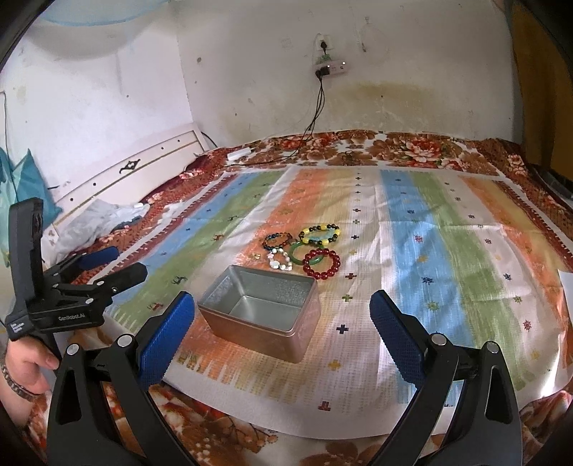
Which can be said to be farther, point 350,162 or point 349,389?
point 350,162

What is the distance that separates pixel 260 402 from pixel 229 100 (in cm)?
148.7

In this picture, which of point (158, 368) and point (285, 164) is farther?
point (285, 164)

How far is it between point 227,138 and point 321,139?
657 mm

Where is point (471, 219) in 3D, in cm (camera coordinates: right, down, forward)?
(48.2, -3.9, 41.8)

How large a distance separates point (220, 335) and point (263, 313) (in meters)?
0.076

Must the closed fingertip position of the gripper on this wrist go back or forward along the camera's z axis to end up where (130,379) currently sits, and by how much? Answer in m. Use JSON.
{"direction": "back", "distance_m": 0.084}

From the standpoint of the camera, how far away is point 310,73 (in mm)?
948

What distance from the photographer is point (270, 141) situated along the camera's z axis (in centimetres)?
122.8

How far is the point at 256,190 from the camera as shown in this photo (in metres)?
0.780

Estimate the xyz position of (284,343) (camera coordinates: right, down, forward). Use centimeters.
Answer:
(-0.1, 12.0, 22.4)

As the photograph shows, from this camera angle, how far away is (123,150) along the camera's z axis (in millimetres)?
887

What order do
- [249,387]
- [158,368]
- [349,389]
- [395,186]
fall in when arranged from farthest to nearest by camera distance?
[395,186]
[249,387]
[349,389]
[158,368]

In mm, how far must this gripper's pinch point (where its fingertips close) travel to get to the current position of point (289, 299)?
199

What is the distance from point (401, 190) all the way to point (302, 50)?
3.084ft

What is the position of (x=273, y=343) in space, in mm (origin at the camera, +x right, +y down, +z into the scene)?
(-15, 125, 233)

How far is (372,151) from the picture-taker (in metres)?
0.924

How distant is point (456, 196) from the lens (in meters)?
0.529

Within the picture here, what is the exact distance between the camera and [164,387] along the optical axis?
22.1 centimetres

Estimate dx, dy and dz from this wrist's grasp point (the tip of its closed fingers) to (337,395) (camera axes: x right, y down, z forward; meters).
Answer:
(0.057, 0.143, 0.064)

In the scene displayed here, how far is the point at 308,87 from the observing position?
3.290 feet

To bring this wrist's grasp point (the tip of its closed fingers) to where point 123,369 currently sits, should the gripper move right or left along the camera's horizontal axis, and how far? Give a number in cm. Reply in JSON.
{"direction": "left", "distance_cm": 5.5}

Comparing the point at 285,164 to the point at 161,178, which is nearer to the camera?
the point at 285,164

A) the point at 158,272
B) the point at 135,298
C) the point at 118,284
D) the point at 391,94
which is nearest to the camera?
the point at 118,284

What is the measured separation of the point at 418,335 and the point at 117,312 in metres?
0.506

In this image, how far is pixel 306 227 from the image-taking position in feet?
1.720

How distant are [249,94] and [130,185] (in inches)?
33.98
